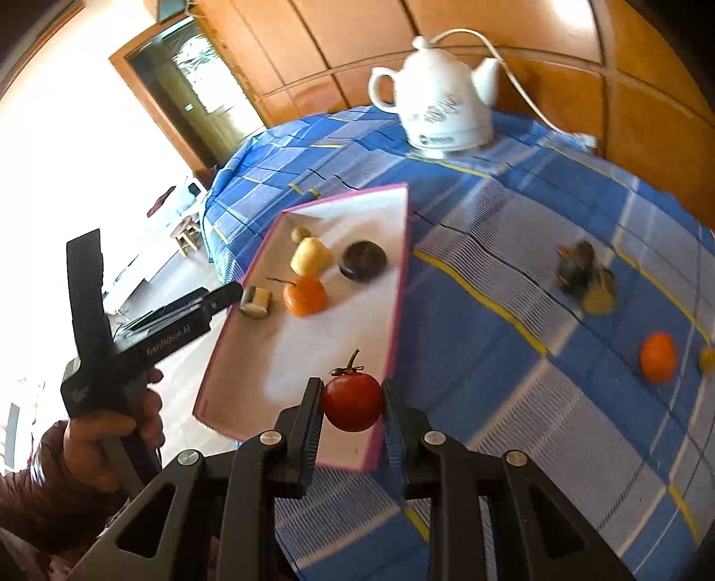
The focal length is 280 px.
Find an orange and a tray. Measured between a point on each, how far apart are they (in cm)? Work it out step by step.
Orange: pixel (304, 295), depth ≈ 25.1 cm
Tray: pixel (262, 364), depth ≈ 26.5 cm
Gap across the image ≈ 8.2 cm
Depth gap = 26.5 − 25.1 = 1.4 cm
Straight-line distance = √(gap across the image² + depth gap²) = √(8.2² + 1.4²) = 8.3 cm
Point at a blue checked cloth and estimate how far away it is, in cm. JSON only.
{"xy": [505, 364], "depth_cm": 17.9}
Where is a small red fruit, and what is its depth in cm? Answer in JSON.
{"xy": [351, 396], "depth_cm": 10.6}
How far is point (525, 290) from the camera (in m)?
0.202
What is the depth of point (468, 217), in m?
0.261
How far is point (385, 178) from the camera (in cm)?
37.4
